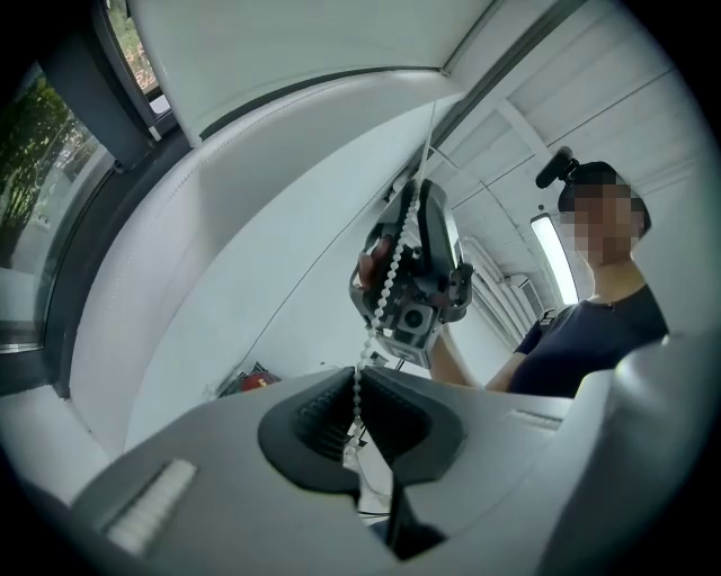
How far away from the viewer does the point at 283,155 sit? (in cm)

Around 23.8 cm.

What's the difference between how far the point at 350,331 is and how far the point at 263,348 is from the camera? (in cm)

Around 28.9 cm.

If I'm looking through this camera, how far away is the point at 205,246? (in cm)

Around 19.3 cm.

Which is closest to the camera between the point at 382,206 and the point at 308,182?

The point at 308,182.

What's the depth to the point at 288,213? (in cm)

Around 30.2 cm.

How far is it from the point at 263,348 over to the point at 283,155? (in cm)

Around 164.1 cm.

